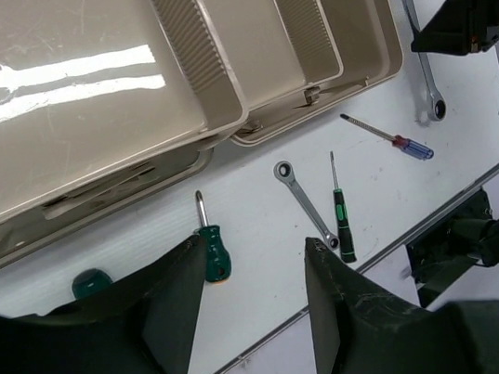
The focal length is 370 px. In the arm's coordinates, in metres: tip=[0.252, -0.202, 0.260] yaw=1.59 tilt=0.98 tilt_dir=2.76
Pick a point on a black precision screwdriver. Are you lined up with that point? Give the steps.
Black precision screwdriver: at (347, 249)
Going straight down, the gripper lands at: (140, 217)
Offset right in the image ≈ 0.256 m
Offset up in the image ≈ -0.046 m
Image right, in the arm's axes = (cos(yaw), sin(yaw)) = (cos(1.59), sin(1.59)) = (-0.019, 1.000)
Image up, in the arm's axes = (-sin(yaw), cos(yaw)) = (-1.000, -0.019)
Move = offset right × image right + offset up × image up = 0.256 × (-0.019, 1.000) + (-0.046) × (-1.000, -0.019) = (0.041, 0.257) m
Target = tip + move = (0.252, -0.202) + (0.041, 0.257) = (0.293, 0.055) m
Distance to move = √(0.041² + 0.257²) = 0.260 m
Lined up (within 0.02 m)? 0.260 ≥ 0.02, so no
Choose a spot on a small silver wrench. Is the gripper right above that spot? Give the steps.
Small silver wrench: at (283, 170)
Going straight down, the gripper lands at: (140, 217)
Offset right in the image ≈ 0.164 m
Offset up in the image ≈ 0.054 m
Image right, in the arm's axes = (cos(yaw), sin(yaw)) = (cos(1.59), sin(1.59)) = (-0.019, 1.000)
Image up, in the arm's axes = (-sin(yaw), cos(yaw)) = (-1.000, -0.019)
Move = offset right × image right + offset up × image up = 0.164 × (-0.019, 1.000) + 0.054 × (-1.000, -0.019) = (-0.057, 0.163) m
Target = tip + move = (0.252, -0.202) + (-0.057, 0.163) = (0.195, -0.039) m
Distance to move = √((-0.057)² + 0.163²) = 0.173 m
Lined up (within 0.02 m)? 0.173 ≥ 0.02, so no
